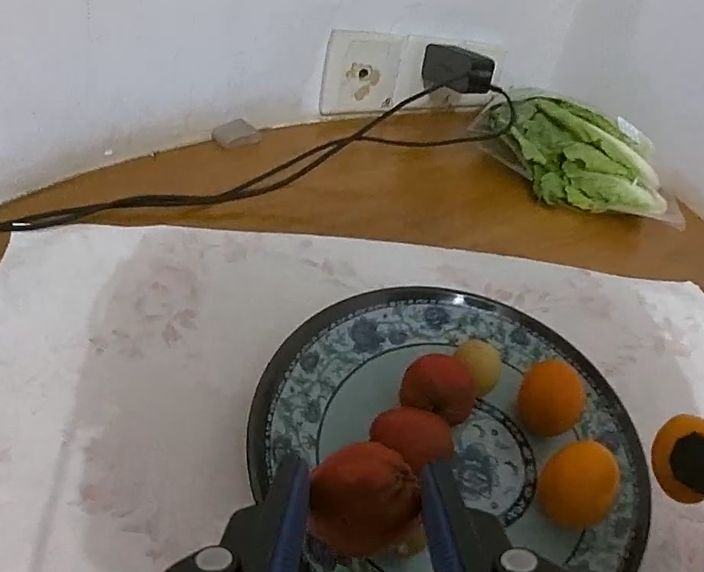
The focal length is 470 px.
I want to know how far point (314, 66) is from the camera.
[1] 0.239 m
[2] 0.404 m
[2] 0.404 m
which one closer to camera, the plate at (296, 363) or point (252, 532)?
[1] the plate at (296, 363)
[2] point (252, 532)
[2] point (252, 532)
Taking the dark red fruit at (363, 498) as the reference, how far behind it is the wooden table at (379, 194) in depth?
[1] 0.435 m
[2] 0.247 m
[2] 0.247 m
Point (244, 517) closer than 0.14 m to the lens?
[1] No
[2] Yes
[2] Yes
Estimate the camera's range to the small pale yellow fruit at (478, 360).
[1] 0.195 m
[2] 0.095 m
[1] 0.195 m
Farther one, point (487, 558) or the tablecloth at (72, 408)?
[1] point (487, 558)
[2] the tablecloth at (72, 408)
[2] the tablecloth at (72, 408)
